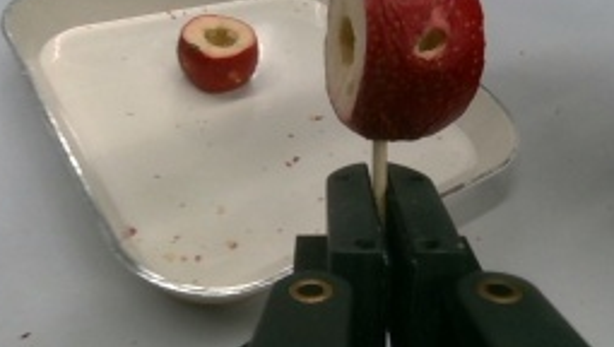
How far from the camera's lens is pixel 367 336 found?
73 millimetres

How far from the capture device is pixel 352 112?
0.260 feet

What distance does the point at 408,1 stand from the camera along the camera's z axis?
69 mm

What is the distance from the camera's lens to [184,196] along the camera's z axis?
164mm

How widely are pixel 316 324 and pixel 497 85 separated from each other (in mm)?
213

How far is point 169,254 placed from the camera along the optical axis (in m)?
0.149

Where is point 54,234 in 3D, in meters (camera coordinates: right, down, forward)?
(-0.072, 0.017, 0.150)

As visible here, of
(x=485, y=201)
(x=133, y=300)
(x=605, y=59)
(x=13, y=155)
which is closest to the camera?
(x=133, y=300)

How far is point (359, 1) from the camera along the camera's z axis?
72 mm

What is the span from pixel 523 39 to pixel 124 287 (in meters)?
0.242

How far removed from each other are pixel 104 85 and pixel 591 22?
0.922 feet

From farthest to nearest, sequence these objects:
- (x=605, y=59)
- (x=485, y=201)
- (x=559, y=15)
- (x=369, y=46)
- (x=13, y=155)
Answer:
1. (x=559, y=15)
2. (x=605, y=59)
3. (x=485, y=201)
4. (x=13, y=155)
5. (x=369, y=46)

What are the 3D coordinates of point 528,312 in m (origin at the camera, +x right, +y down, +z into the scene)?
(0.026, 0.016, 0.061)

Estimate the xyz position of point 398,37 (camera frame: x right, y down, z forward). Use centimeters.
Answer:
(1.2, -1.8, 6.9)

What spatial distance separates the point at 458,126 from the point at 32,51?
0.164 meters

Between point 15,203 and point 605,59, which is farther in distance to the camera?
point 605,59

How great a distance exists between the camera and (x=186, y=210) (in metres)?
0.160

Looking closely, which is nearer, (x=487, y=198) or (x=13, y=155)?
(x=13, y=155)

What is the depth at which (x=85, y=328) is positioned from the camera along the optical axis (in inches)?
5.24

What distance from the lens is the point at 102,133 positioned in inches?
6.89

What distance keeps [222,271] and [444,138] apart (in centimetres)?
10.6

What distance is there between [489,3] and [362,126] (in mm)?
260
